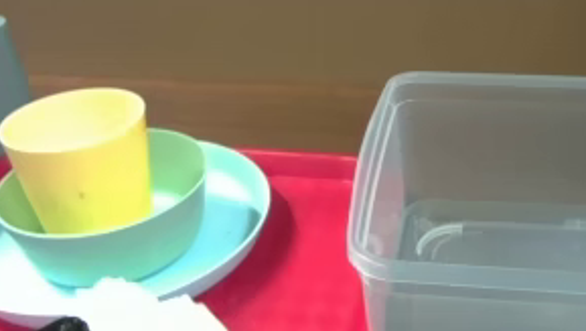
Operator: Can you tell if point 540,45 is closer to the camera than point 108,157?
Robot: nope
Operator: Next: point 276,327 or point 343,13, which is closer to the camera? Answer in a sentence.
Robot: Looking at point 276,327 and point 343,13, the camera sits closer to point 276,327.
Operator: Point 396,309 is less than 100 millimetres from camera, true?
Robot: nope
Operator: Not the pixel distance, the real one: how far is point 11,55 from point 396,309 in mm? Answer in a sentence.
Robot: In the real scene, point 11,55 and point 396,309 are separated by 401 millimetres, point to point.
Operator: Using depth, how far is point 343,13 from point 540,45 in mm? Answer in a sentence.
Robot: The actual distance between point 343,13 and point 540,45 is close to 183 millimetres.
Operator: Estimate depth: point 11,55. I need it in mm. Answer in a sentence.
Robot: Along the camera's viewing axis, point 11,55 is 536 millimetres out.
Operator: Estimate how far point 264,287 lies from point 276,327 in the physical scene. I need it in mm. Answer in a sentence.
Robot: A string stretched from point 276,327 to point 264,287 would measure 33 millimetres.
